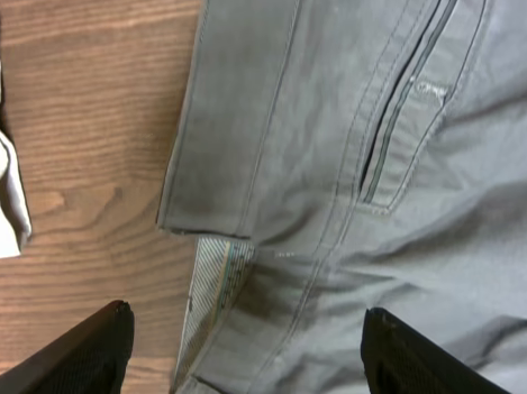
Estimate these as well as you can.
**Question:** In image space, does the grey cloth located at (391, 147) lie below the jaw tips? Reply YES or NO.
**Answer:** NO.

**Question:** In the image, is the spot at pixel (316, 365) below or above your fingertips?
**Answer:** Below.

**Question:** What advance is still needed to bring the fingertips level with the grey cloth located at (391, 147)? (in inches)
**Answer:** Approx. 4.7 inches.

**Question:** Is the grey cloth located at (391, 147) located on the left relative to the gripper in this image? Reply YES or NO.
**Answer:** NO

